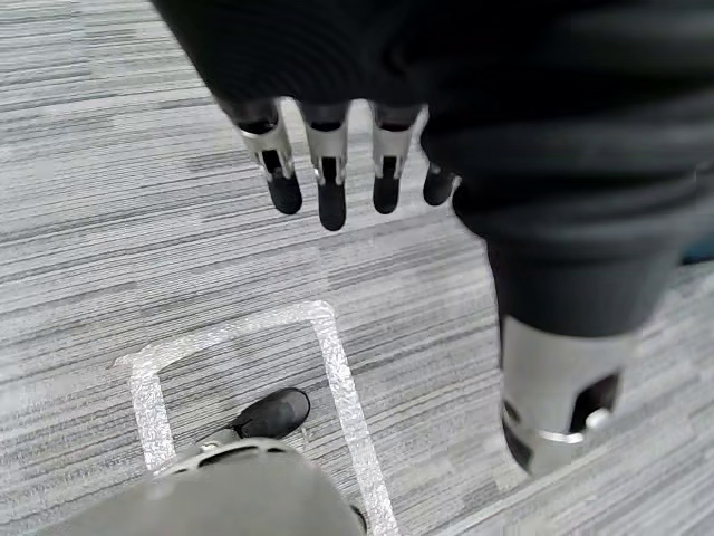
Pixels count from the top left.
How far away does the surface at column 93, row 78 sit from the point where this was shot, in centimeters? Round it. 56 centimeters.
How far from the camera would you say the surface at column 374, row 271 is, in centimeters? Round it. 61 centimeters.
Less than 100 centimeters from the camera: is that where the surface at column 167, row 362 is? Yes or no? Yes.
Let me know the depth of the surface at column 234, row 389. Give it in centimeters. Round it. 52 centimeters.
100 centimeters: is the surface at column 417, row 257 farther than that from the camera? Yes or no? No.
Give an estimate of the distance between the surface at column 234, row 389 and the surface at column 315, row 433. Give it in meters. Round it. 0.14 meters.
